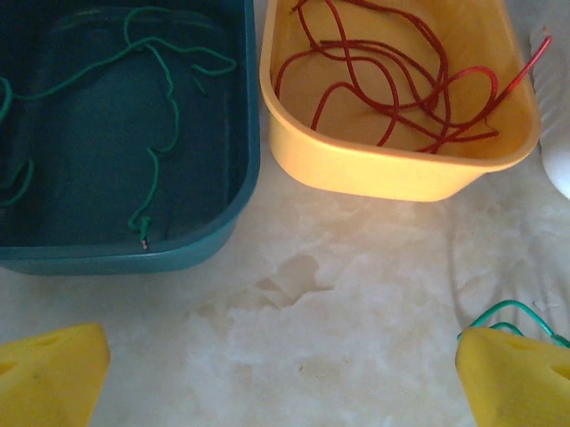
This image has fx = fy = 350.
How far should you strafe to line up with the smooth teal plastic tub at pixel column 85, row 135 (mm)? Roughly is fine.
Left by 131 mm.

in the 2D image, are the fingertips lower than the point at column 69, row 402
No.

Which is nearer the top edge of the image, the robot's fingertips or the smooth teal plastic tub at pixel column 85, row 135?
The smooth teal plastic tub at pixel column 85, row 135.

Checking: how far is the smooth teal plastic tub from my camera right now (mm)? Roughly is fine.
232 mm.

